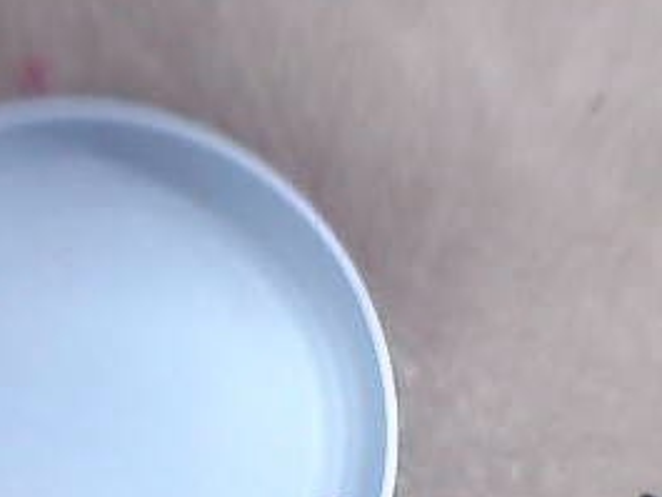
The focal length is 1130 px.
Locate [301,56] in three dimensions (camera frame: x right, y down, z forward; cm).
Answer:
(-0.9, -6.3, 38.2)

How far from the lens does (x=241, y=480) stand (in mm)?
359

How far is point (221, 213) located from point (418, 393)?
8.5 centimetres

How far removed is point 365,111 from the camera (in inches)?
14.79

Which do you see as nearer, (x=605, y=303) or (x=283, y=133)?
(x=605, y=303)

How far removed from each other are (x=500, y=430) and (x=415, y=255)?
63 mm

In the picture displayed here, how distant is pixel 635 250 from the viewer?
353 millimetres

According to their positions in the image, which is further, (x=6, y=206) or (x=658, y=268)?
(x=6, y=206)

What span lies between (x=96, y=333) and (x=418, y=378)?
0.103 metres

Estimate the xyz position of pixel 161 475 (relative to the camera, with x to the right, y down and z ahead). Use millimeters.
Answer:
(-53, 72, 364)

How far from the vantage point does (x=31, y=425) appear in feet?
1.228

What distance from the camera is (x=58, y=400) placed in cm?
37.4

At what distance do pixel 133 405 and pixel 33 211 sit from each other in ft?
0.234

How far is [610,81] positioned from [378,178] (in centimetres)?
8.2

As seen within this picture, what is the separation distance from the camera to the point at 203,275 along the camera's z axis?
14.59 inches

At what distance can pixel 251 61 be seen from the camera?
38.5 centimetres

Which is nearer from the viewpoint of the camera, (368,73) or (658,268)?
(658,268)

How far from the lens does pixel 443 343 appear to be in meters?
0.360

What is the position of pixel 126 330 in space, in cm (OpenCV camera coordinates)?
(-6.4, 2.7, 37.3)

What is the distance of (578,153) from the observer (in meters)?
0.361

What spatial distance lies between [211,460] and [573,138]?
154 millimetres
